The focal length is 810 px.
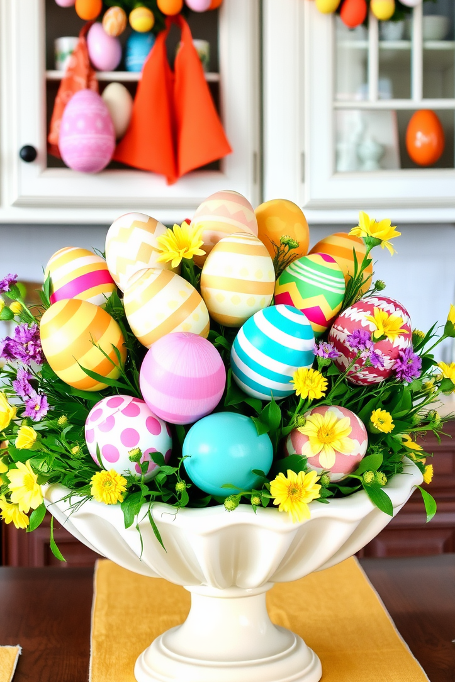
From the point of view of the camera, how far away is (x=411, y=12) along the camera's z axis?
205 cm

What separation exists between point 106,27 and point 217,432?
5.15 feet

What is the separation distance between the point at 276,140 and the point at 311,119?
4.0 inches

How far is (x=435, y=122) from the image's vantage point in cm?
205

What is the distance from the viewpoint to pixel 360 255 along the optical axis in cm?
73

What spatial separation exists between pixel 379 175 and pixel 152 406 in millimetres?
1556

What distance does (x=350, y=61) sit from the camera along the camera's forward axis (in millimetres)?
2037

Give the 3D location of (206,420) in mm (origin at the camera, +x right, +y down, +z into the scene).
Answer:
(-16, 59, 596)

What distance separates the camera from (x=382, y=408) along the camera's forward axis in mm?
672

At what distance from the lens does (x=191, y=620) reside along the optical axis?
704 millimetres

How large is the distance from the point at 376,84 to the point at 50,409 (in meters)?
1.63

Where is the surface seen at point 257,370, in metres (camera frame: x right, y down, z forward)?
(0.02, 0.02, 0.61)

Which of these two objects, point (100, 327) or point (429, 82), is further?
point (429, 82)

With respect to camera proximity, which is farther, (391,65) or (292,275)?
(391,65)

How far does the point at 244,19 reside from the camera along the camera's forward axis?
78.2 inches

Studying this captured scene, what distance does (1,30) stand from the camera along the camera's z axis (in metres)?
1.93

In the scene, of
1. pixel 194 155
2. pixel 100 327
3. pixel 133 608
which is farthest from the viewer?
pixel 194 155

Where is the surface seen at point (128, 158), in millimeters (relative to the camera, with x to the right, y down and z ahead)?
(-239, -440, 1948)

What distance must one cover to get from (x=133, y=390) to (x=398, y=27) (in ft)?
5.59

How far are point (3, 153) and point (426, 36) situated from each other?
1100 millimetres

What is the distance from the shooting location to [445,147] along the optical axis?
6.80ft

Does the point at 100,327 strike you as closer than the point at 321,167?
Yes

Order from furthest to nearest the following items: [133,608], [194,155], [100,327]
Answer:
[194,155] > [133,608] > [100,327]
